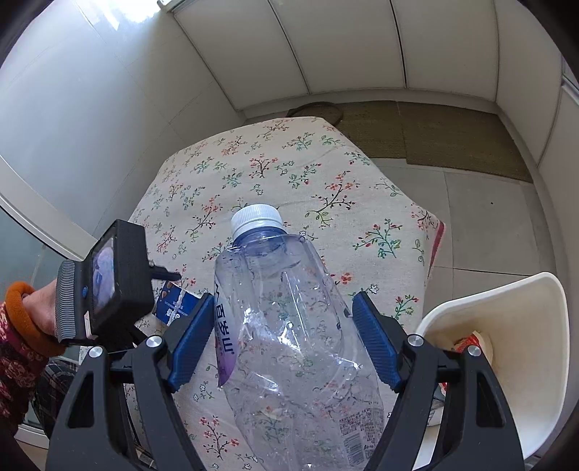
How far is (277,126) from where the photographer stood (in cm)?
38.1

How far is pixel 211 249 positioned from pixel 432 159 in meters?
0.64

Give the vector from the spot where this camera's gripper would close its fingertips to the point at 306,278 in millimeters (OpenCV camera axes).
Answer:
(9, -19, -27)

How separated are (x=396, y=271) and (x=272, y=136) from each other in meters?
0.31

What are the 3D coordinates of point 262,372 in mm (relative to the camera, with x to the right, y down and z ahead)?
(-10, 57, 84)

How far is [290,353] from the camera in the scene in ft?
0.28

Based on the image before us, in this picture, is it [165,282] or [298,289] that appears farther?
[165,282]

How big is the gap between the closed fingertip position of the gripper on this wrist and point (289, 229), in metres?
0.14

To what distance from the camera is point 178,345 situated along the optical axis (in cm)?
7.0

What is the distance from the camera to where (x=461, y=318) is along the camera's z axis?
0.16 metres

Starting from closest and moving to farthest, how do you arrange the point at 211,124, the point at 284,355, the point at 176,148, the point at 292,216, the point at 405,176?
the point at 284,355, the point at 292,216, the point at 405,176, the point at 176,148, the point at 211,124

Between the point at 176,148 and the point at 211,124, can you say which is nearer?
the point at 176,148

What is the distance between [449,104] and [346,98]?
0.44 m

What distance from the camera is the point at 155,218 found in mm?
397

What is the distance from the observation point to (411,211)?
8.60 inches

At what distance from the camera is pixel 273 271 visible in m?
0.10

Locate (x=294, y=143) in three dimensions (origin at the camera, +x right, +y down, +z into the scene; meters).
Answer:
(0.016, -0.160, 0.344)

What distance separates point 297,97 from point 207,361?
3.243 feet

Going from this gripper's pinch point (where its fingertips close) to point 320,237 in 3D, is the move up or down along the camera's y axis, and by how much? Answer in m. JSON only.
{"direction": "up", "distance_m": 0.039}

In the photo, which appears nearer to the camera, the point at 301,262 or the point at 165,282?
the point at 301,262

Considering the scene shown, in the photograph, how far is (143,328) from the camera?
10.95 inches

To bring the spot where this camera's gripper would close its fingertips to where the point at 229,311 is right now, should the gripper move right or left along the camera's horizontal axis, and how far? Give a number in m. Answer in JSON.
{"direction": "left", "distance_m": 0.026}

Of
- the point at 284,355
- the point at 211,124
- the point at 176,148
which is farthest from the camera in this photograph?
the point at 211,124

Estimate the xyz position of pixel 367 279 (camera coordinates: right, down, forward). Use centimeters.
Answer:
(7.8, 3.7, 19.9)

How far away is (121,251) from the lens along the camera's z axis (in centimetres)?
13.7

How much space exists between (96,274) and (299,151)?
312 mm

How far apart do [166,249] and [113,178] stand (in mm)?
428
